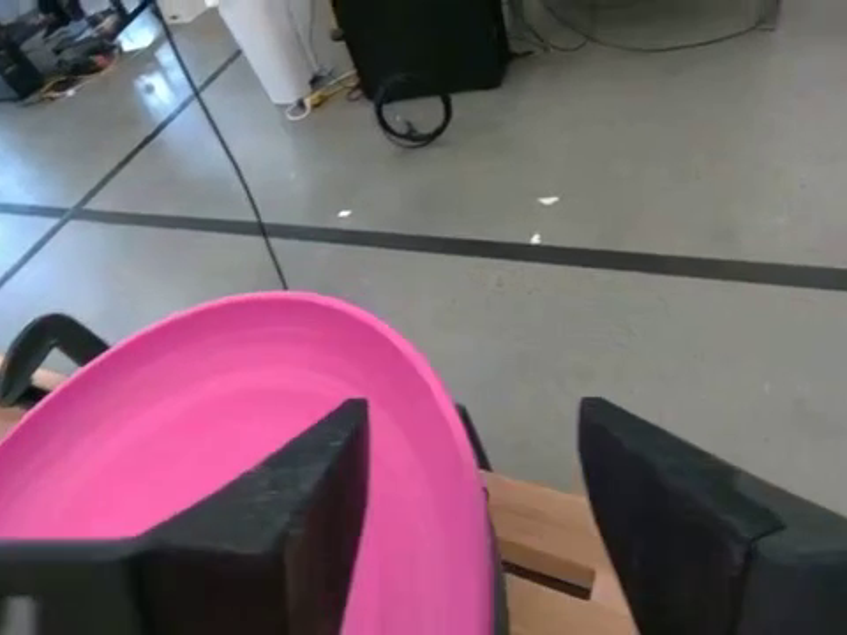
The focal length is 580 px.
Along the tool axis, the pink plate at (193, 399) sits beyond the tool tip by 3.3 inches.
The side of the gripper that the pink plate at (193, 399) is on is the left.
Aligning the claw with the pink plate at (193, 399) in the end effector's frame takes 3.6 inches to the left and 1.6 inches down.
